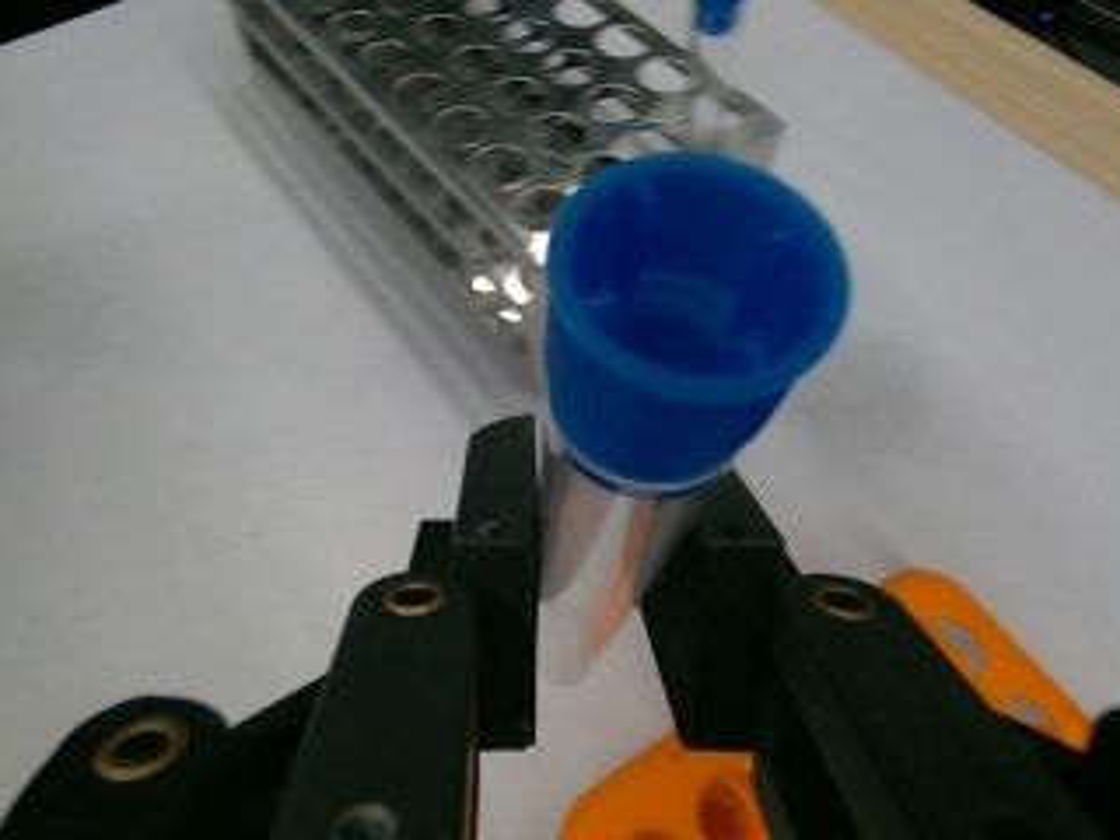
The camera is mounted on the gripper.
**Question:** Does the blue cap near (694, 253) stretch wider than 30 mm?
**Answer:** no

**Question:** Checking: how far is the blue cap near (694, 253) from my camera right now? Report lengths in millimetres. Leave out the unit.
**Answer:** 56

